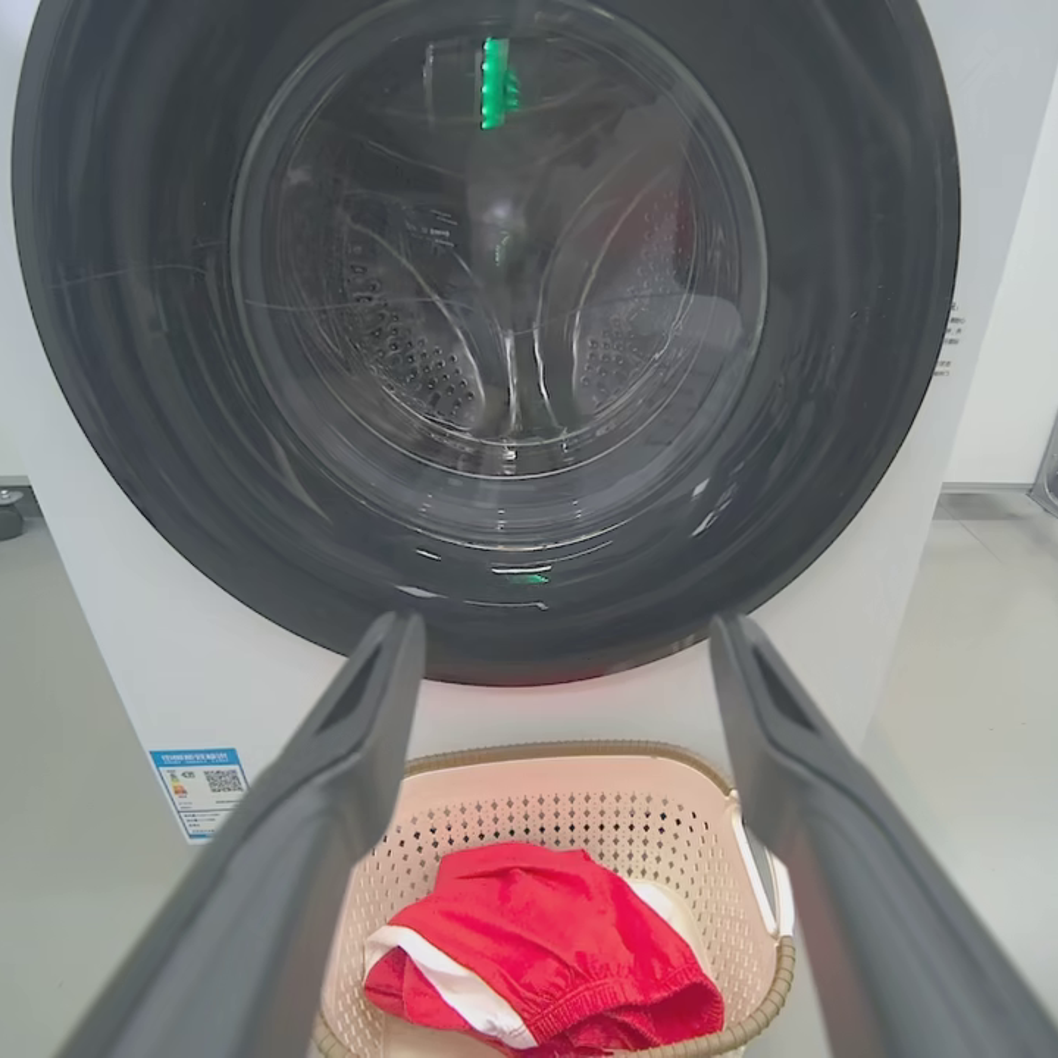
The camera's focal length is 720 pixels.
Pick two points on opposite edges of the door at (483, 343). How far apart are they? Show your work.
Physical size ≈ 45.3 cm
Edges: (44, 343), (936, 343)
Apparent size = 936 - 44 = 892 px
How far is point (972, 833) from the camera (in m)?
0.67
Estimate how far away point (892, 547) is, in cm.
50.9
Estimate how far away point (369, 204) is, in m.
0.40
